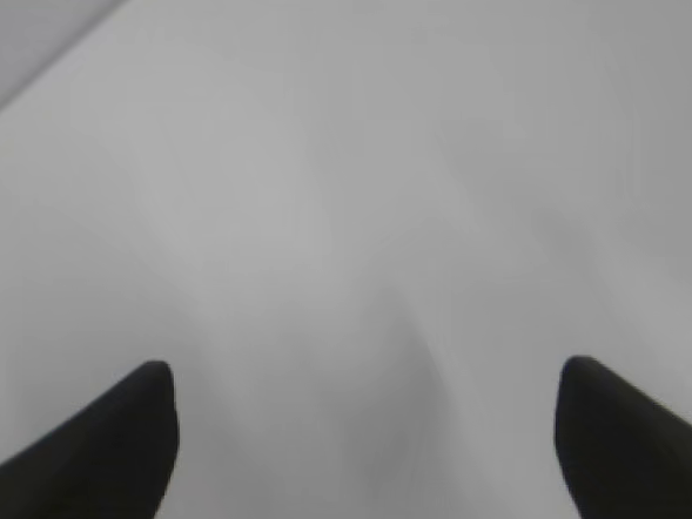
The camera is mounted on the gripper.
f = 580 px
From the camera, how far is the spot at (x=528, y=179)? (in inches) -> 8.1
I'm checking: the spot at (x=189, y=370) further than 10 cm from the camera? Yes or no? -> yes
